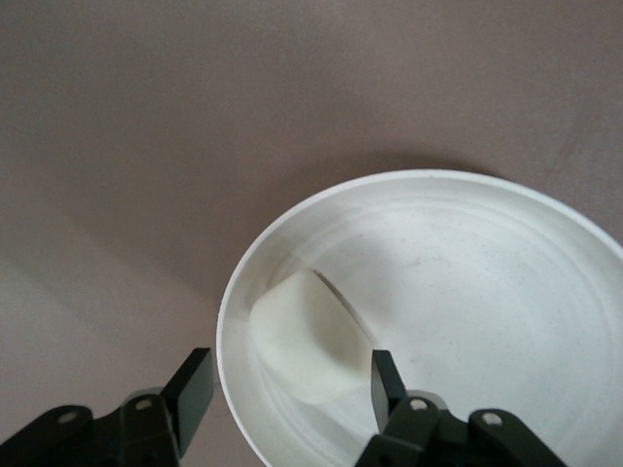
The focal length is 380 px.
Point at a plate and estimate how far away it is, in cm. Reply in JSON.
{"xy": [467, 293], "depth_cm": 17.2}
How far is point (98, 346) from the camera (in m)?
0.245
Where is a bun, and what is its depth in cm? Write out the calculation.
Pixel: (307, 341)
Opposite edges: (270, 290), (349, 393)
Size in the image = sqrt((349 - 270)^2 + (393 - 290)^2) = 130 px
Actual size: about 6.5 cm
Depth = focal length * actual size / size in the image = 380 * 6.5 / 130 = 19.0 cm
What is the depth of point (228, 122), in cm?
18.1
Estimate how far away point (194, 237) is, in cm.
20.4
